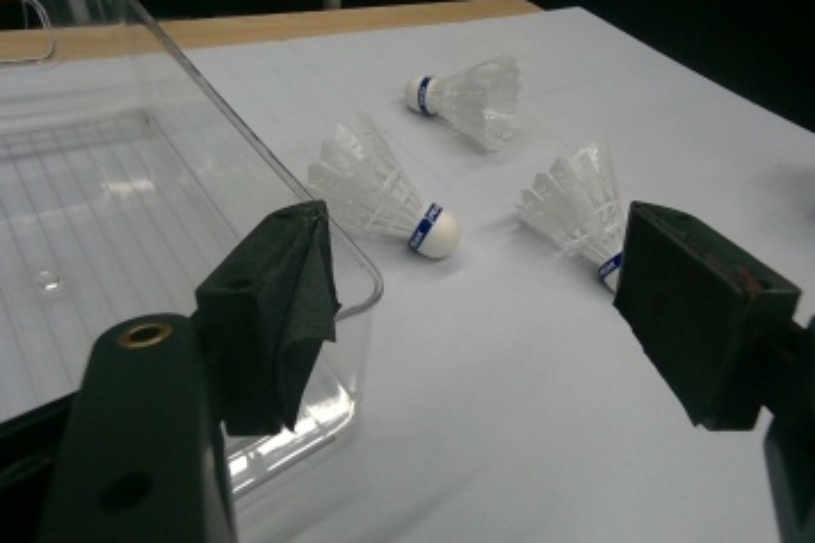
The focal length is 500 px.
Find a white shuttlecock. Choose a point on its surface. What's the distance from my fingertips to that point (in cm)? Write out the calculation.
Where the fingertips would meet: at (474, 248), depth ≈ 10.8 cm
White shuttlecock: at (471, 96), depth ≈ 32.2 cm
Forward = object depth − fingertip depth = 32.2 − 10.8 = 21.4 cm
Right of the fingertips ≈ 0.7 cm
Down from the fingertips ≈ -10.8 cm
Straight-line distance = √(forward² + right² + down²) = √(21.4² + 0.7² + (-10.8)²) = 24.0 cm
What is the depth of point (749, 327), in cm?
7.6
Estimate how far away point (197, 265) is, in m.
0.228
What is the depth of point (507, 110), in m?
0.357
